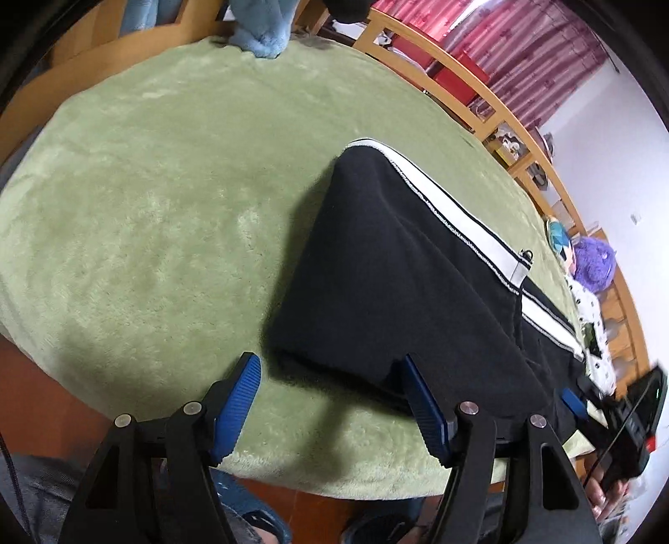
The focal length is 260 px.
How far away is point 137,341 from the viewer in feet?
0.320

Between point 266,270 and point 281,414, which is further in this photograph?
point 266,270

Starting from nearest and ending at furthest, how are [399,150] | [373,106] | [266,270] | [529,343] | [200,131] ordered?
1. [266,270]
2. [200,131]
3. [529,343]
4. [399,150]
5. [373,106]

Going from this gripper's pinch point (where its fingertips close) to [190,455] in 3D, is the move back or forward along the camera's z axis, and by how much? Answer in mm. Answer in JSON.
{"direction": "back", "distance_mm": 80}

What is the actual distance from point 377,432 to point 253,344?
94 millimetres

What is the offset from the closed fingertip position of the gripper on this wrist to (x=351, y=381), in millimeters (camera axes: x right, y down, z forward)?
(13, 19, 16)

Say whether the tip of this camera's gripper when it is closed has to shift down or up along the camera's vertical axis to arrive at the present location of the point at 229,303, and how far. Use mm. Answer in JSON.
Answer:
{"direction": "up", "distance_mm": 28}

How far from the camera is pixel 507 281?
255 millimetres

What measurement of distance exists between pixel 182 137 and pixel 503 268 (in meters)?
0.355

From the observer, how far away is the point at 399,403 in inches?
5.98

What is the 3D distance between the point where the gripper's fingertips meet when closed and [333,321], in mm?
19

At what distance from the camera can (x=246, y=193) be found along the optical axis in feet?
0.556

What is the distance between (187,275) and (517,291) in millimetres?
338

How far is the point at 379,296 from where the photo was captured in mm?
144

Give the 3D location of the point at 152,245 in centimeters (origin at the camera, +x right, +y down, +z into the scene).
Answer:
(-10.2, -2.6, 12.0)

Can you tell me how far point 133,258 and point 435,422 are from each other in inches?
6.30

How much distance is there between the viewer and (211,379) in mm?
110

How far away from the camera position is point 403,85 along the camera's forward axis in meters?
0.700

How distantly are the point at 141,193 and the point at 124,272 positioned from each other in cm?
5.9

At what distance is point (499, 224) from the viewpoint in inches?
18.53

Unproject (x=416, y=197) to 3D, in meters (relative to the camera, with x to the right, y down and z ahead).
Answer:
(0.083, -0.089, 0.227)

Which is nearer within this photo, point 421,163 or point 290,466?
point 290,466

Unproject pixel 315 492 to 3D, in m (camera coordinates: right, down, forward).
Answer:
(-0.009, 0.120, 0.118)

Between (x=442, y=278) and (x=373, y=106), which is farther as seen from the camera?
(x=373, y=106)

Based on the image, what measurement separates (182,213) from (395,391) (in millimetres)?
162

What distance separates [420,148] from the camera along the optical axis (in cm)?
41.6

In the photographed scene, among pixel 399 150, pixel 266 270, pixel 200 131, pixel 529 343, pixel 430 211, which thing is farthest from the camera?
pixel 399 150
